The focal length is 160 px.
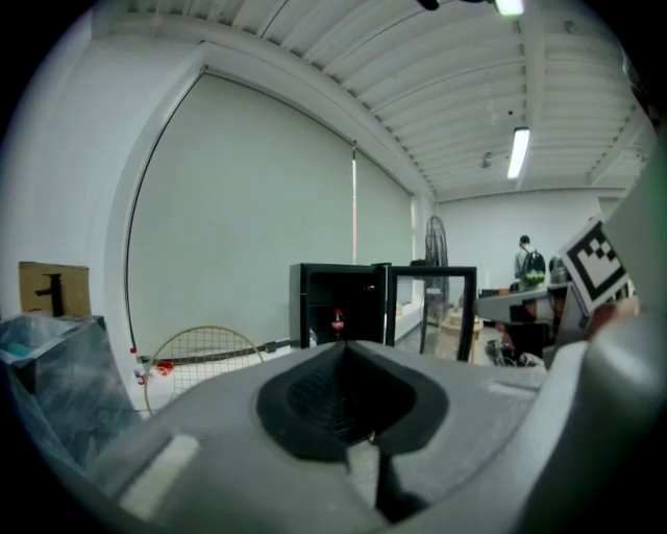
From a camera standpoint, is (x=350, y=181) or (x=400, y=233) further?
(x=400, y=233)

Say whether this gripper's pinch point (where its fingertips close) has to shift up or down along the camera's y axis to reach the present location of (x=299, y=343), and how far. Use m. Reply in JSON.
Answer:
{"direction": "down", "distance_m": 0.242}

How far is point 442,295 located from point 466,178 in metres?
3.35

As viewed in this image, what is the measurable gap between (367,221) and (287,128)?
1256 mm

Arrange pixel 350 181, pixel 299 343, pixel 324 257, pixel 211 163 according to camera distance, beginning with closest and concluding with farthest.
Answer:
pixel 299 343 → pixel 211 163 → pixel 324 257 → pixel 350 181

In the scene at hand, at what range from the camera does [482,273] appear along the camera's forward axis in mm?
2668

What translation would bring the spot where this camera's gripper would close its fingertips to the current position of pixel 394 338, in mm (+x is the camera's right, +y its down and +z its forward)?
(230, 277, 530)

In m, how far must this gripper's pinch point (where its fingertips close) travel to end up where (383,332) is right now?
0.63

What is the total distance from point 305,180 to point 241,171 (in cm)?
52.3

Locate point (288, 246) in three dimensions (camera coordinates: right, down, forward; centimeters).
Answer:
(-38.8, -13.0, 111.8)

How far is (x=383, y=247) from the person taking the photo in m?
2.03

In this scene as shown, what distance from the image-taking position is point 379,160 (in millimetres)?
1997

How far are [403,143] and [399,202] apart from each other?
0.94 meters

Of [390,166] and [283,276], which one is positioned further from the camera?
[390,166]

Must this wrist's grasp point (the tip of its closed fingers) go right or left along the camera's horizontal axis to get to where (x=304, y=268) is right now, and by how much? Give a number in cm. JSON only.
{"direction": "left", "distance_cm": 13.4}

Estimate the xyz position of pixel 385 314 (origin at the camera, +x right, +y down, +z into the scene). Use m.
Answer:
(0.195, 0.222, 0.661)

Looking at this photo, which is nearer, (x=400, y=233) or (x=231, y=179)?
(x=231, y=179)

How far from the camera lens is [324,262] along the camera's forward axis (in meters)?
1.35

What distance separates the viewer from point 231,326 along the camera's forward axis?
831mm

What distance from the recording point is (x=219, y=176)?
76.8 centimetres

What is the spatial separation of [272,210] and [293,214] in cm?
16.7

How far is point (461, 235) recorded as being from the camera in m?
3.00

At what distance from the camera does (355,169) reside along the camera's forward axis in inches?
66.04

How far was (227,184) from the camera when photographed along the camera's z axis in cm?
80.9

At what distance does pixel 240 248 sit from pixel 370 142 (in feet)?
6.39

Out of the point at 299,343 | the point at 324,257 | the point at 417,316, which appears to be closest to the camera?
the point at 299,343

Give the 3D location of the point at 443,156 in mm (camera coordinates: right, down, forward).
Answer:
(1692, -1775, 2018)
